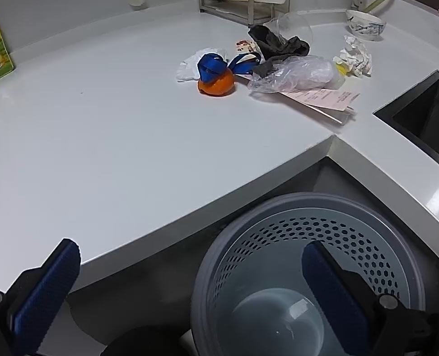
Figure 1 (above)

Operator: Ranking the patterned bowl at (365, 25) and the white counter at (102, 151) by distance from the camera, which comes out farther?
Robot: The patterned bowl.
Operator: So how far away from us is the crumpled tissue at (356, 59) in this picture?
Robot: 40.8 centimetres.
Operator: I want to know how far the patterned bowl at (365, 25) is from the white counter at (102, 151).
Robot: 67.3 centimetres.
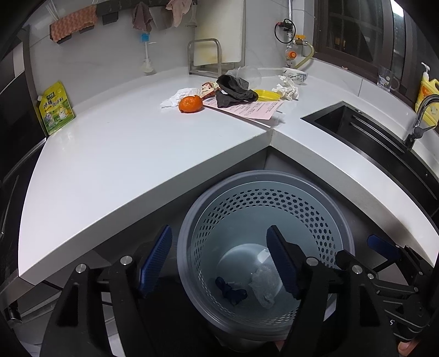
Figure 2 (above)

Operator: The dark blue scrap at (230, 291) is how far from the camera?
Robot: 34.8 centimetres.
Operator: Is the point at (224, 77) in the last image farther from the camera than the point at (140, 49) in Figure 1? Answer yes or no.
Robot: No.
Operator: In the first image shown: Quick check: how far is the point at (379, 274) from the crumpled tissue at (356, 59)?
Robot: 34.8 centimetres.
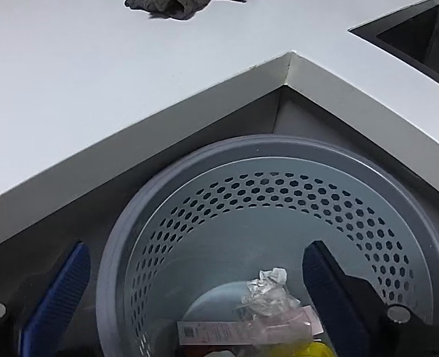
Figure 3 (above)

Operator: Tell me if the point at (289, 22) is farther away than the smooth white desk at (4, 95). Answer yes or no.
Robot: Yes.
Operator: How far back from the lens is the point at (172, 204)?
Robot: 27.4 centimetres.
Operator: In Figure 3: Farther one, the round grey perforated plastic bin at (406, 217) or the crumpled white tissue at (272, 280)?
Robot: The crumpled white tissue.
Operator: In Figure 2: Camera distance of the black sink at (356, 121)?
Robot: 44.6 centimetres.
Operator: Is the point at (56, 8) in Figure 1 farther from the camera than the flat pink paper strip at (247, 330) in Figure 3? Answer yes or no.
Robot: Yes.
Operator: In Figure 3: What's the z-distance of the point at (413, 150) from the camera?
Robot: 23.2 centimetres.
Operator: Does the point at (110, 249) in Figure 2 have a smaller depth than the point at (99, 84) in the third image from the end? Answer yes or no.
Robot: Yes.
